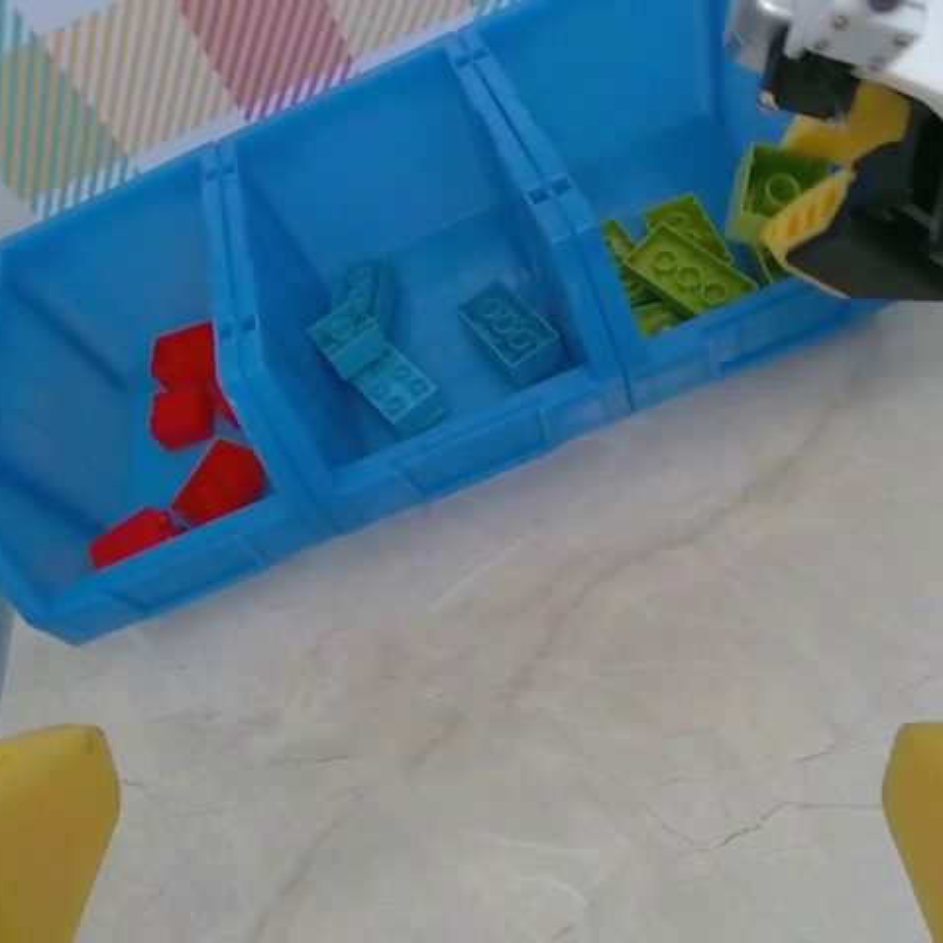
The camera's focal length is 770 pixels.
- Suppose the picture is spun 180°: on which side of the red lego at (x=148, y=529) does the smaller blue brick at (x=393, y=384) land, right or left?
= left
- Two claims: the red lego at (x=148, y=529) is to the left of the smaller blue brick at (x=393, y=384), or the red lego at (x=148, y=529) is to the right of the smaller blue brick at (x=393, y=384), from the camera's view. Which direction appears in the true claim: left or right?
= left
